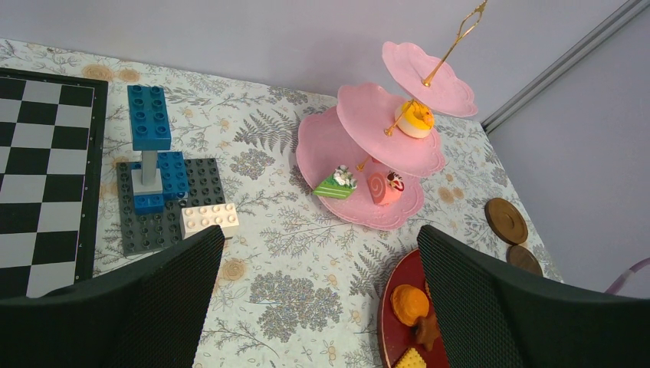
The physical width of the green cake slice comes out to 5 centimeters.
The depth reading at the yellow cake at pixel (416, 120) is 54 centimeters.
